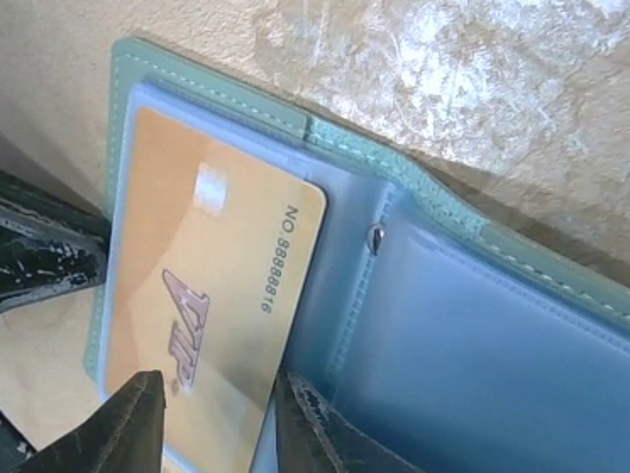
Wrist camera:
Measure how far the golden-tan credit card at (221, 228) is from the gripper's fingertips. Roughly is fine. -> 4 centimeters
